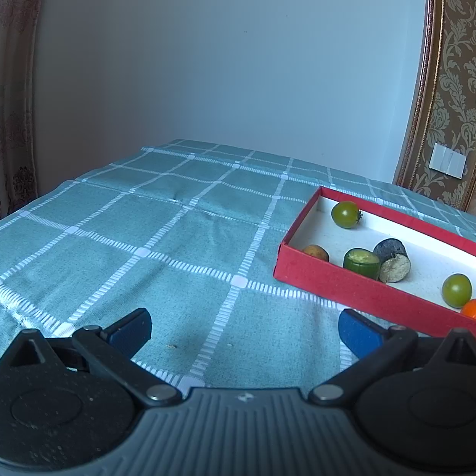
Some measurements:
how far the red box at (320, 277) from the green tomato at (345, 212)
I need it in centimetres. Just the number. 14.5
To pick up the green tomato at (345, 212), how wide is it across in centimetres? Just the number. 3.4
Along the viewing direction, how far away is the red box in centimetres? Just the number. 21.6
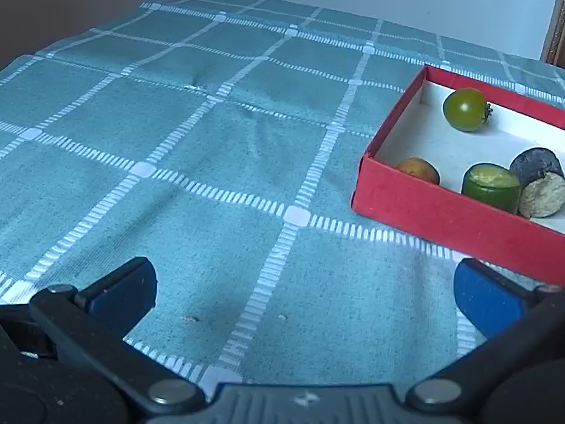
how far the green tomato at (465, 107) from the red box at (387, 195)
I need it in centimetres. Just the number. 14.7
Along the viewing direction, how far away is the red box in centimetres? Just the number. 22.2
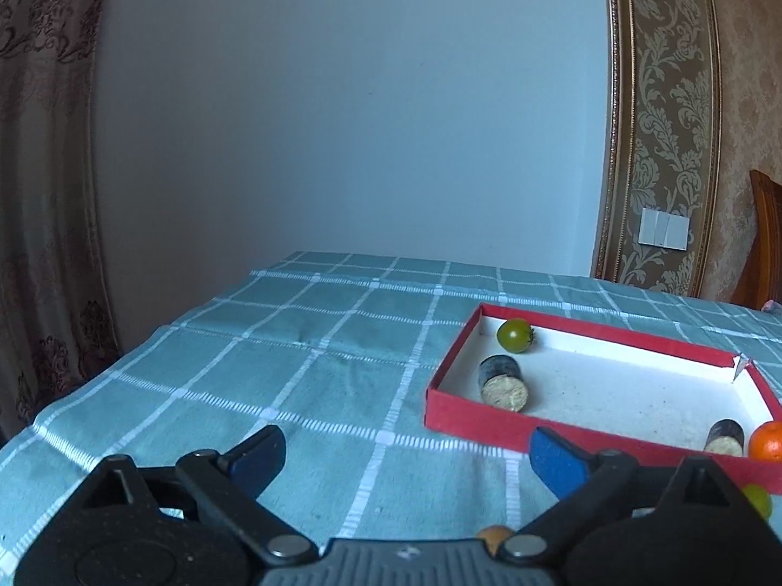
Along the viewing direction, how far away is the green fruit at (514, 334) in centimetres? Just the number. 38.2
